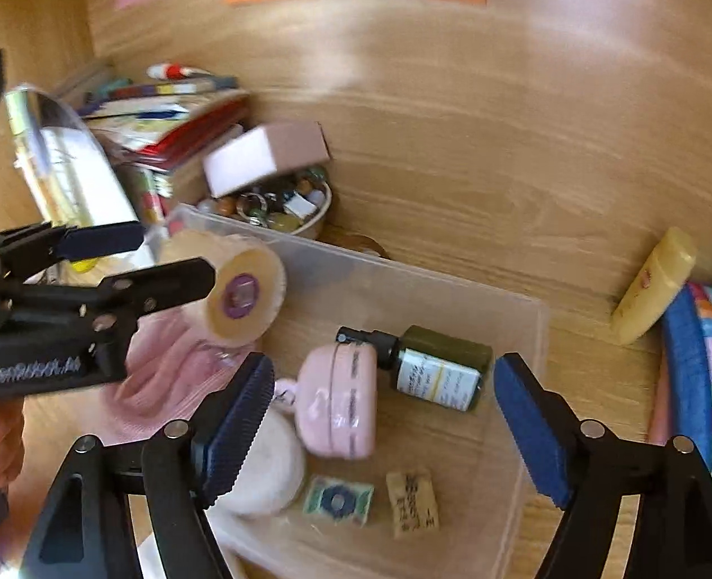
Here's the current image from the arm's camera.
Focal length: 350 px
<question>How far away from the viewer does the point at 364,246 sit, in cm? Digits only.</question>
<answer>28</answer>
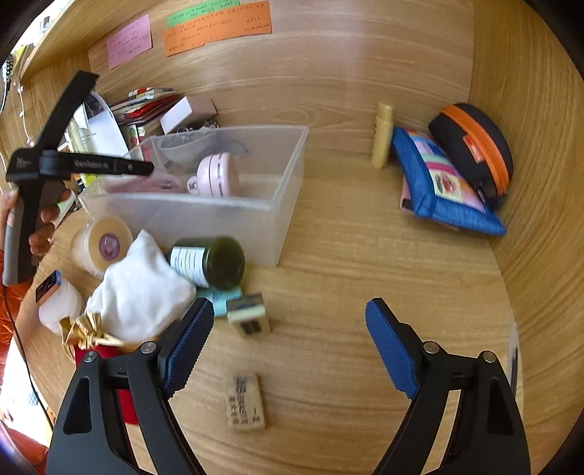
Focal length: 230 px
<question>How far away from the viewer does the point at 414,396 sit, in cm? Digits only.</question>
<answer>5</answer>
